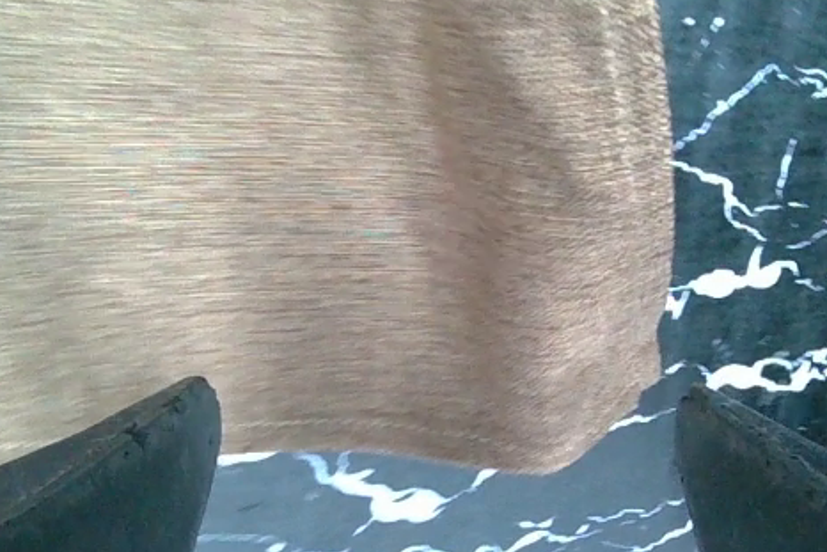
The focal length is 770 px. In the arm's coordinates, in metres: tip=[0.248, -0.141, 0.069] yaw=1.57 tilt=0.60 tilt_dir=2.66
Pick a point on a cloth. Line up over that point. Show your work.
Cloth: at (169, 123)
Where the gripper would land: (385, 307)
Gap right in the image ≈ -0.046 m
Gap up in the image ≈ 0.047 m
Image right, in the arm's axes = (cos(yaw), sin(yaw)) = (cos(1.57), sin(1.57)) = (0.001, 1.000)
Image up, in the arm's axes = (-sin(yaw), cos(yaw)) = (-1.000, 0.001)
Move = gap right × image right + gap up × image up = -0.046 × (0.001, 1.000) + 0.047 × (-1.000, 0.001) = (-0.047, -0.046) m
Goal = tip + move = (0.248, -0.141) + (-0.047, -0.046) = (0.201, -0.187) m
Length of the move = √((-0.047)² + (-0.046)²) = 0.066 m
Lined up to begin with (within 0.02 m)? 0.066 ≥ 0.02, so no
